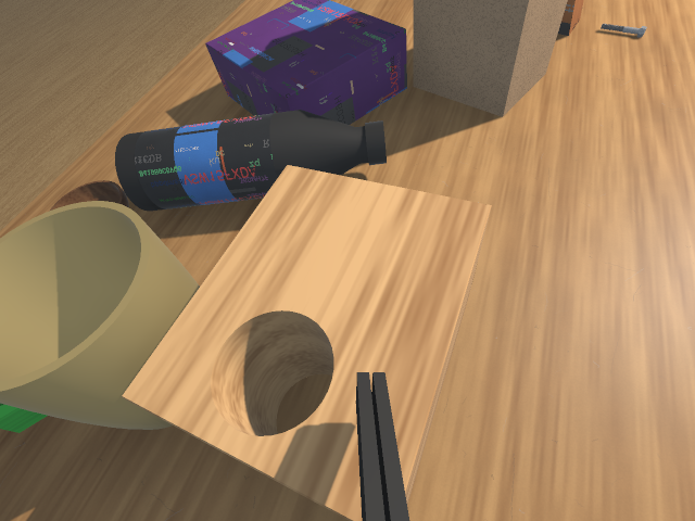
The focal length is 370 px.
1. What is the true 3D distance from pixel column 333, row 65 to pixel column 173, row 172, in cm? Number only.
14.9
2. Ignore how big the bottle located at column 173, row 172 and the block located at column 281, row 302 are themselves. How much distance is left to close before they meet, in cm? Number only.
4.1
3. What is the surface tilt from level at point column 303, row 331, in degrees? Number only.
90
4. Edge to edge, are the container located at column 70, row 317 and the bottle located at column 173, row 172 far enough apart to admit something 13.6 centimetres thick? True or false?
False.
